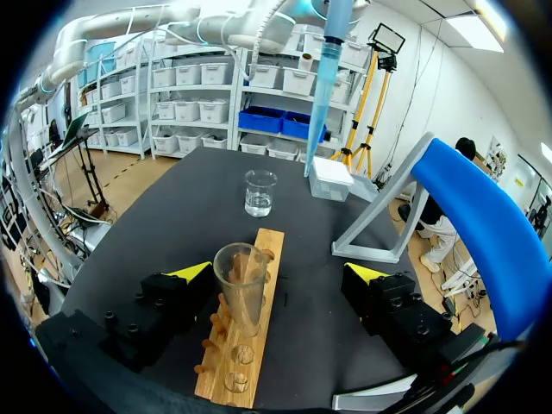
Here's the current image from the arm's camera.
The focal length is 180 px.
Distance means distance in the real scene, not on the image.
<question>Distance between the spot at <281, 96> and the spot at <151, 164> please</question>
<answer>1870 mm</answer>
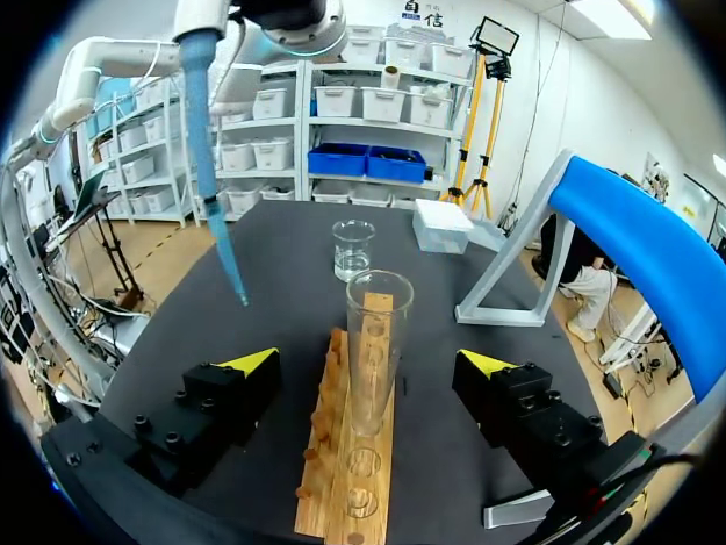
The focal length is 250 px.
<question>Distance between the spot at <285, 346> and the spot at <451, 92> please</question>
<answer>2172 mm</answer>
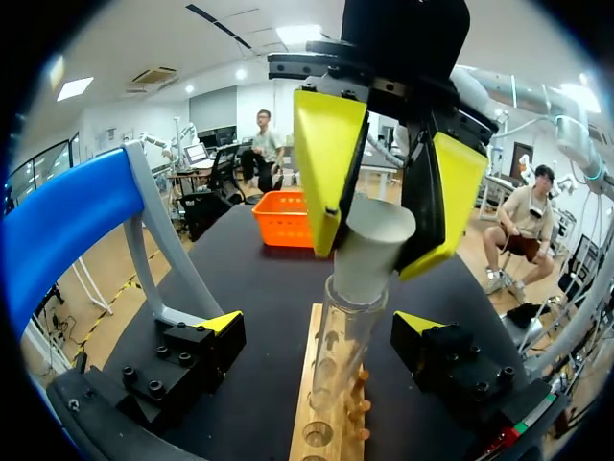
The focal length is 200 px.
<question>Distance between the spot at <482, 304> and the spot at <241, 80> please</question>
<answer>5690 mm</answer>
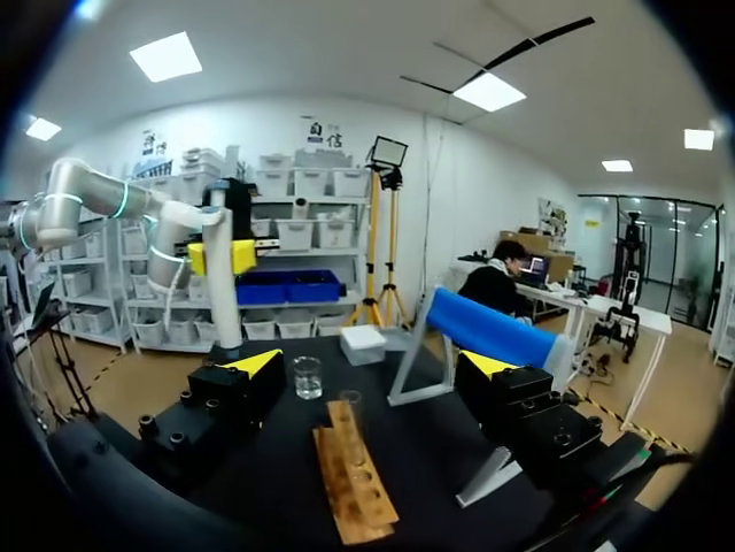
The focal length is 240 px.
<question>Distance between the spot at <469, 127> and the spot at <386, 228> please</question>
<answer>1948 mm</answer>
